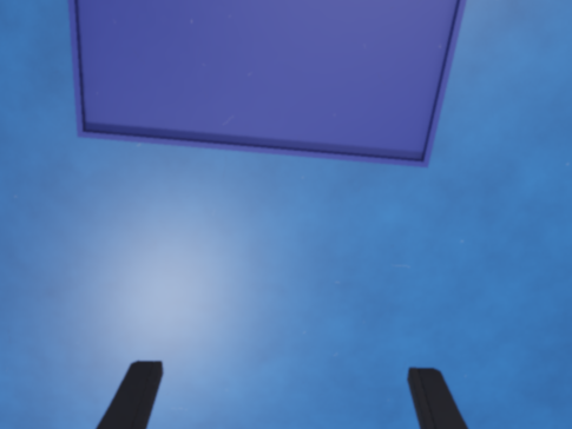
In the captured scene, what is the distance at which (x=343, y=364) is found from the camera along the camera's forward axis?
498 mm

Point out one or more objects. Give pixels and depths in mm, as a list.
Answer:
- tray [267,51]: 380 mm

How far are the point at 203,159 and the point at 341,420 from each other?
11.42 inches

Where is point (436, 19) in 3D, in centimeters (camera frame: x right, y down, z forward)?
(10.1, -13.0, 37.5)

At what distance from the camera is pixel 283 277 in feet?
1.502

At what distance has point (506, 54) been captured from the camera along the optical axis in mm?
389

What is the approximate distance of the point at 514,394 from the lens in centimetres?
51.8

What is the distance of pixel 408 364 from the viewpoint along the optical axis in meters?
0.500

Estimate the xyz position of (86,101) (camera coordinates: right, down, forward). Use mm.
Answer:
(-141, -80, 390)

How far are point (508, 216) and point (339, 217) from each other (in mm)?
135

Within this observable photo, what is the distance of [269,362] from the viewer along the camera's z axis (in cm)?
49.4

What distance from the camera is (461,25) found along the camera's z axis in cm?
38.0

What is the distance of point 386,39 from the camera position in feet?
1.244
